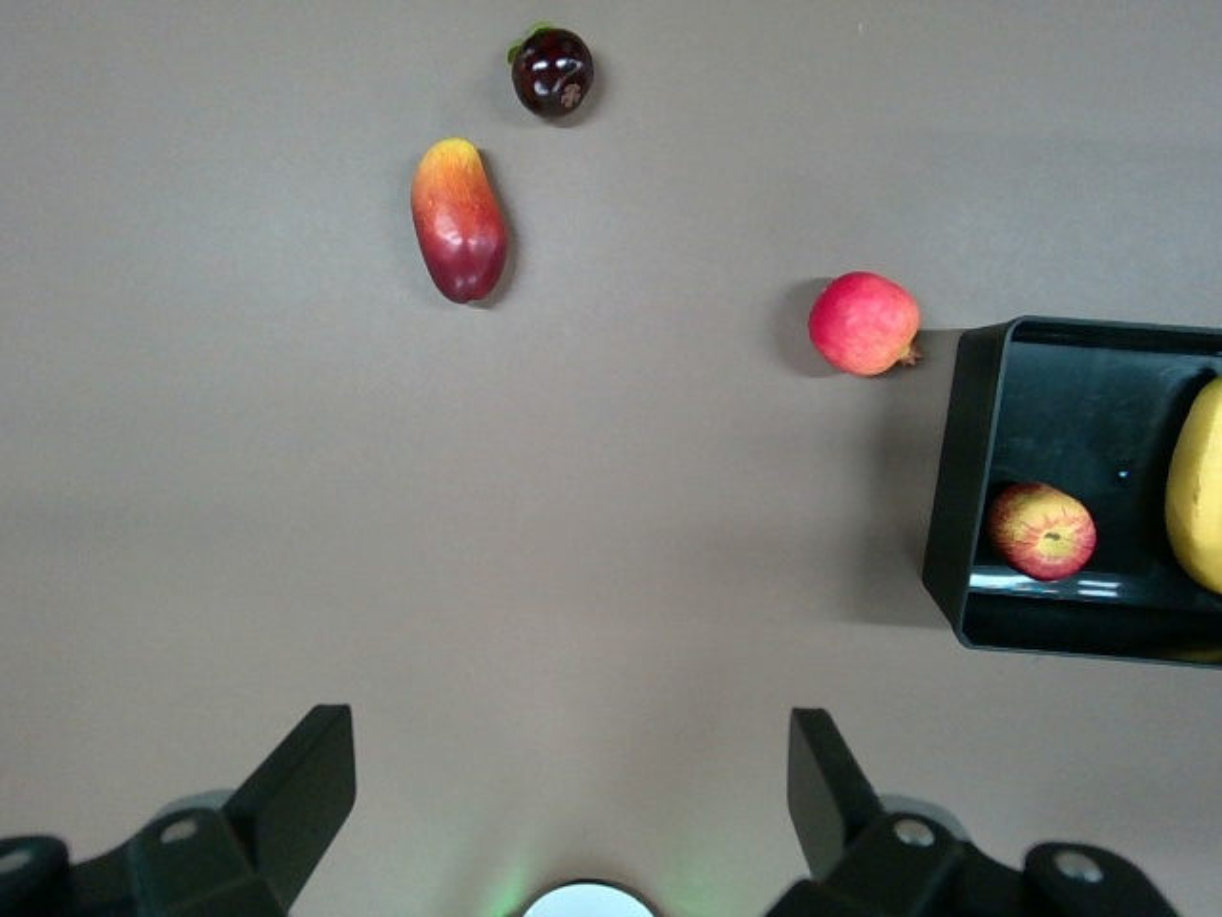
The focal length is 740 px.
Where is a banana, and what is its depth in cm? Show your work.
Pixel: (1194, 478)
Edges: (1193, 404), (1193, 577)
Span in the image = 577 - 404 = 173 px
Real span ~ 14.1 cm
Distance from the camera = focal length * real span / span in the image = 740 * 14.1 / 173 = 60.3 cm
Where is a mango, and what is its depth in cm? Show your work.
Pixel: (455, 211)
Edges: (432, 145), (483, 297)
Span in the image = sqrt((483 - 432)**2 + (297 - 145)**2) = 160 px
Real span ~ 11.7 cm
Distance from the camera = focal length * real span / span in the image = 740 * 11.7 / 160 = 54.1 cm
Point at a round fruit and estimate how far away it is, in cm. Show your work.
Pixel: (863, 316)
Edges: (810, 323), (919, 323)
Span in the image = 919 - 810 = 109 px
Real span ~ 7.7 cm
Distance from the camera = focal length * real span / span in the image = 740 * 7.7 / 109 = 52.3 cm
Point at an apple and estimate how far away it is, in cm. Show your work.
Pixel: (1041, 526)
Edges: (1018, 570), (1062, 491)
Span in the image = sqrt((1062 - 1018)**2 + (570 - 491)**2) = 90 px
Real span ~ 6.7 cm
Distance from the camera = focal length * real span / span in the image = 740 * 6.7 / 90 = 55.1 cm
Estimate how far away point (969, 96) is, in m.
0.561
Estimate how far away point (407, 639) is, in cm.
67.4
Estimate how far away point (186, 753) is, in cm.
70.6
